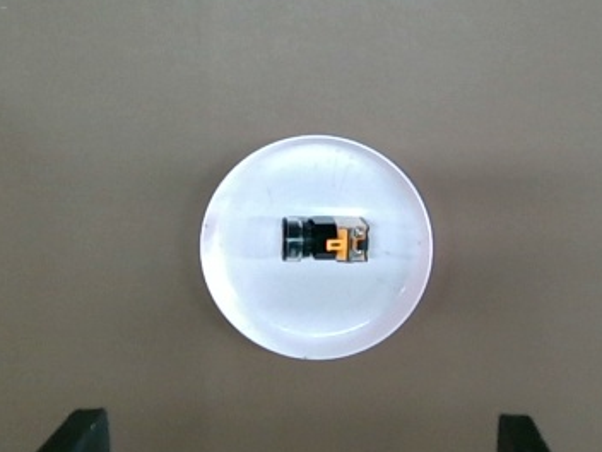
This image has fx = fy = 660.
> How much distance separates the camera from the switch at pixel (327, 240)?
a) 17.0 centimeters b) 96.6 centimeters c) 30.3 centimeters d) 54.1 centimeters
d
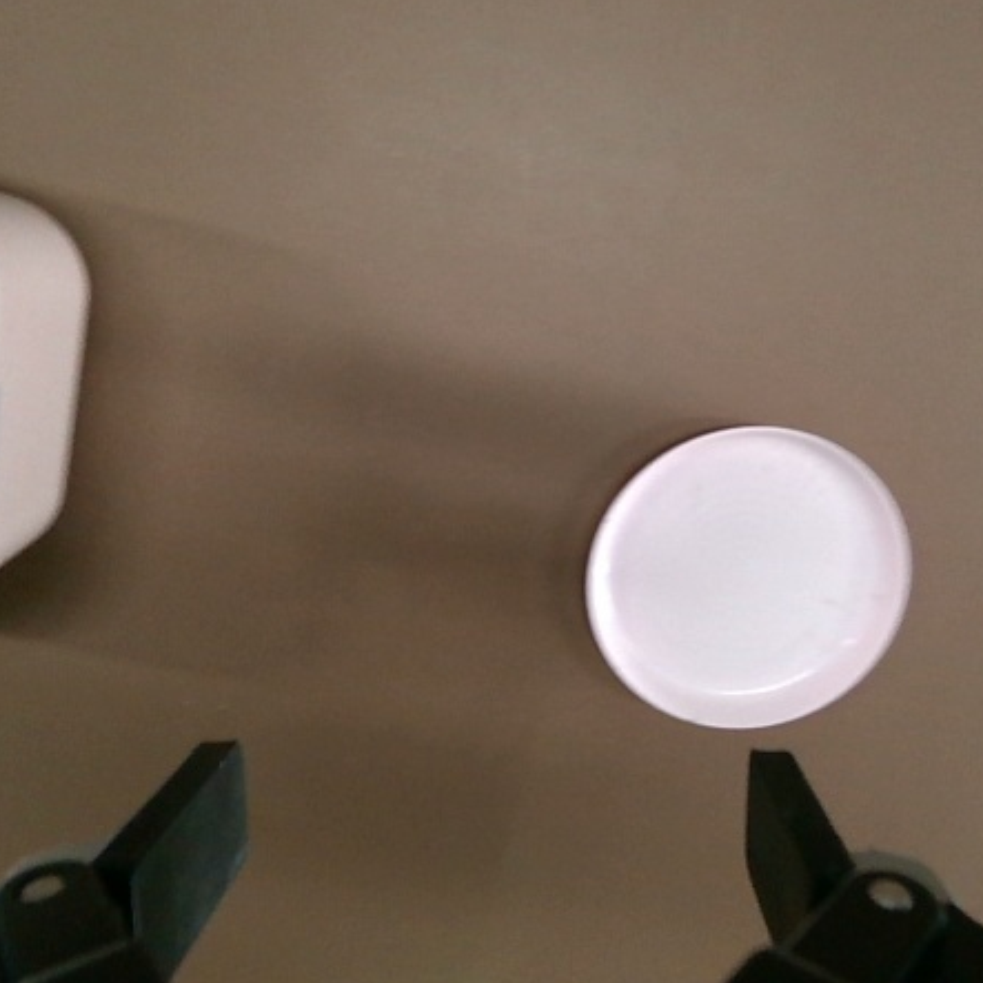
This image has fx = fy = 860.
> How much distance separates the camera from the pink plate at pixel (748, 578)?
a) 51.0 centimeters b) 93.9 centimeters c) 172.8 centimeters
a
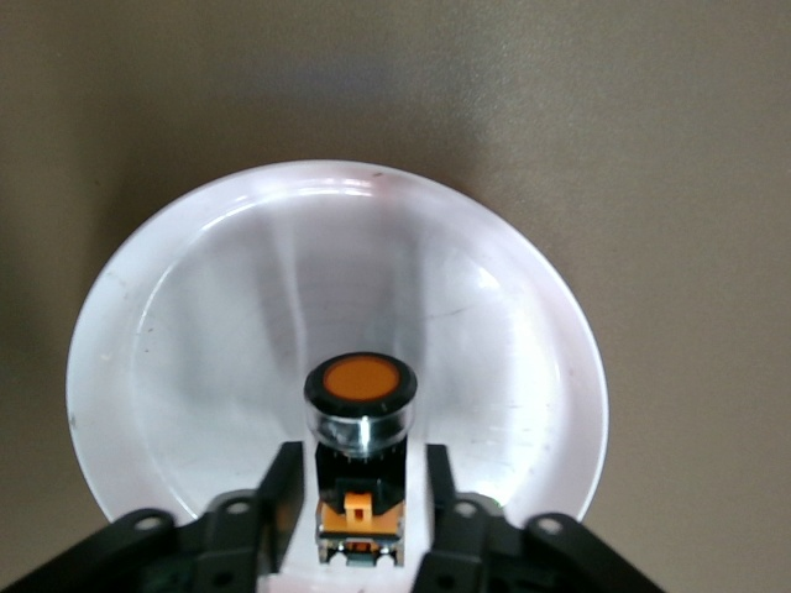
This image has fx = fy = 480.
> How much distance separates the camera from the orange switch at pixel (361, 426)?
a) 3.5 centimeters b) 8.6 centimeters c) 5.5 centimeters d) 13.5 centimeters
d
